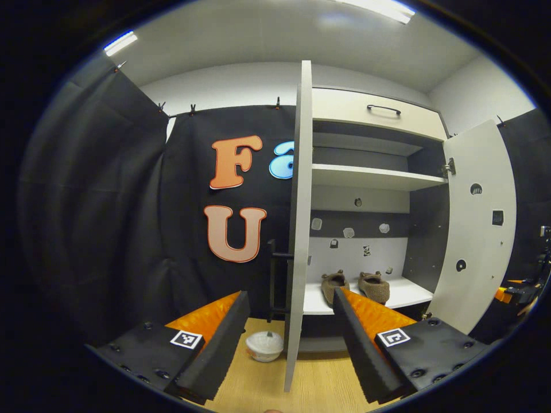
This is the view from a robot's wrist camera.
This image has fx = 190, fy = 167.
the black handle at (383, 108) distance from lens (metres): 0.450
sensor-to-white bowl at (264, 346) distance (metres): 0.434
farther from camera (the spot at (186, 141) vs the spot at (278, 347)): spot at (186, 141)
